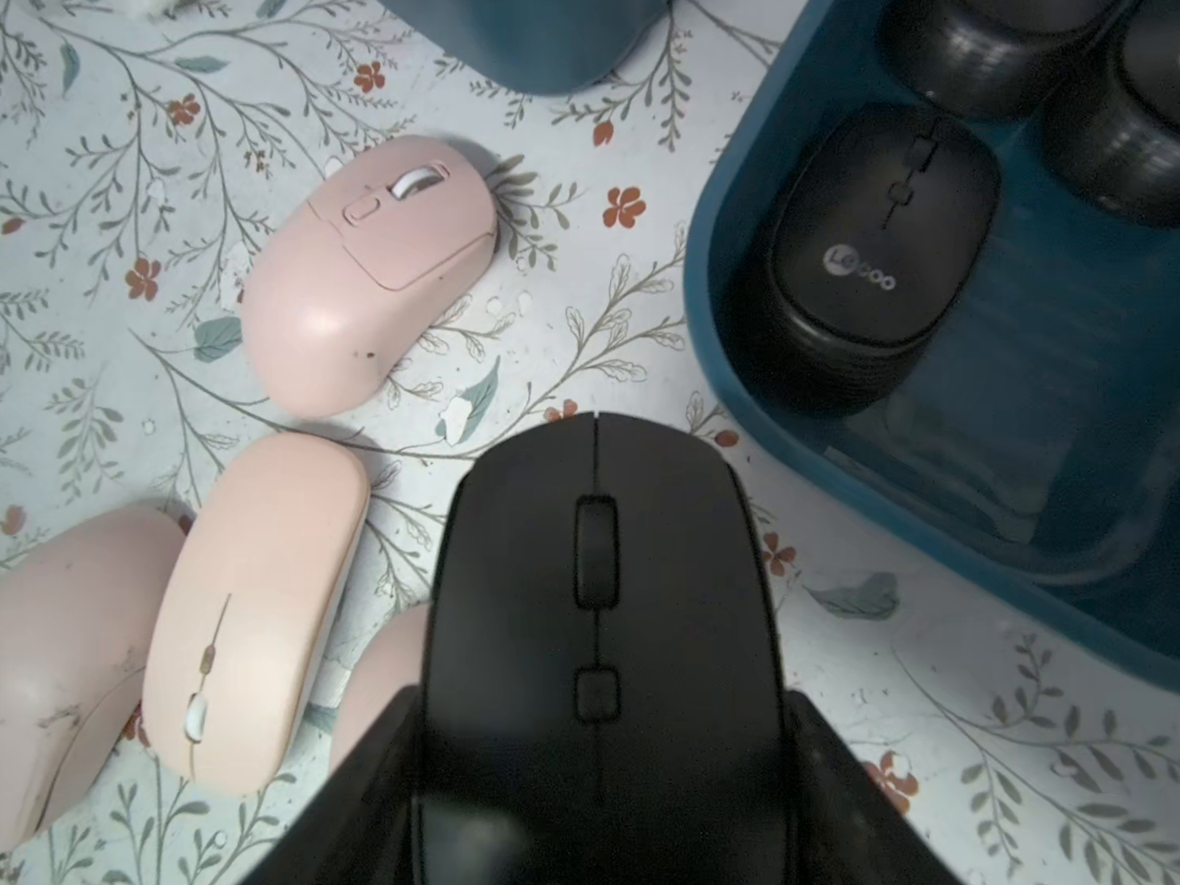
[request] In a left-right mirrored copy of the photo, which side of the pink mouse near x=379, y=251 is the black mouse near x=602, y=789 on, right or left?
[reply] left
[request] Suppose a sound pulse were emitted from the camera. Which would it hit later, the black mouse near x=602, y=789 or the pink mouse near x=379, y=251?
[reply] the pink mouse
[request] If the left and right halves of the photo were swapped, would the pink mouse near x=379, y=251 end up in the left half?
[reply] no
